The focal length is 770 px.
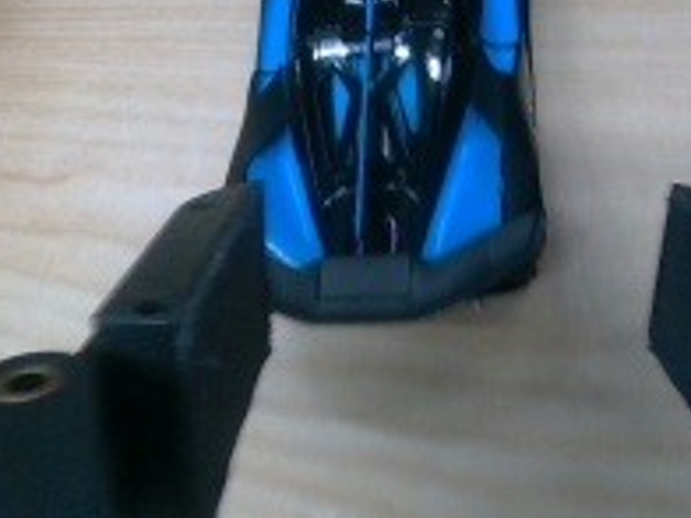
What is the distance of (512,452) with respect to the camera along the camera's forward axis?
6.01 inches

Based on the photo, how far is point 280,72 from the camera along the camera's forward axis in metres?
0.160

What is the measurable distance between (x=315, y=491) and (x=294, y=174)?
0.214 feet

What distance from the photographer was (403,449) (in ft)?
0.521

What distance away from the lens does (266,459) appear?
0.546ft

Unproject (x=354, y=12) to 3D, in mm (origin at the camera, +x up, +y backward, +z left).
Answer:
(51, -156, -2)

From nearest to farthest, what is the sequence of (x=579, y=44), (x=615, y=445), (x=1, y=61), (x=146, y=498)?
(x=146, y=498), (x=615, y=445), (x=579, y=44), (x=1, y=61)

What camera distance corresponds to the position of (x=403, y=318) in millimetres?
141

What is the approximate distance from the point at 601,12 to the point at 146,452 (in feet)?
0.518

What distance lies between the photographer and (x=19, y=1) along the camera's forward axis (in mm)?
246

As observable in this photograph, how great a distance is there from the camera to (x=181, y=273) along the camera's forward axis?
0.081 meters

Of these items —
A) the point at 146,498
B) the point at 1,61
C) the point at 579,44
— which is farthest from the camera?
the point at 1,61

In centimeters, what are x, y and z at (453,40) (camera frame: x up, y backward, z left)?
(4.4, -15.1, -2.2)

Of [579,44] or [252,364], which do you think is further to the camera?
[579,44]

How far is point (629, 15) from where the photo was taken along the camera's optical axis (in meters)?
0.182

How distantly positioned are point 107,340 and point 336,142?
8.4 centimetres

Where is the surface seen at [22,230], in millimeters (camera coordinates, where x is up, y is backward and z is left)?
(8, -209, 86)

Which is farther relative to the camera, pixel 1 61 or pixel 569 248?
pixel 1 61

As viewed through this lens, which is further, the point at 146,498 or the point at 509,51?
the point at 509,51

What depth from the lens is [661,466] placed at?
0.144 m

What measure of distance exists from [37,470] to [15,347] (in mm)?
147

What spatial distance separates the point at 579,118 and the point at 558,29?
0.027 meters
